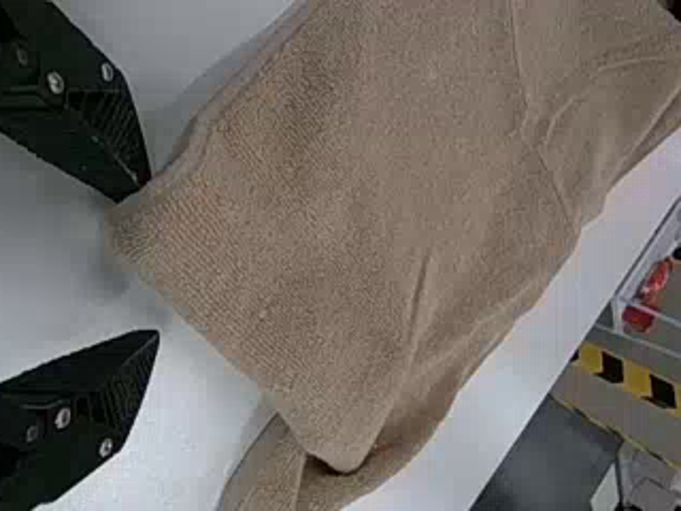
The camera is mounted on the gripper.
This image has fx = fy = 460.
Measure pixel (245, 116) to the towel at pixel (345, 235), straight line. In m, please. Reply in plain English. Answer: roughly 0.088 m
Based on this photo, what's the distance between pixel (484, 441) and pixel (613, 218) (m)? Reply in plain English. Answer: Best guess: 0.291 m.
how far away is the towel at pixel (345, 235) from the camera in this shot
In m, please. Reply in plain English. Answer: It's 0.259 m away.
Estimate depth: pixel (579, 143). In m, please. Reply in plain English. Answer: Roughly 0.382 m.
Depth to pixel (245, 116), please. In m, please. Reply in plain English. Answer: The depth is 0.203 m.
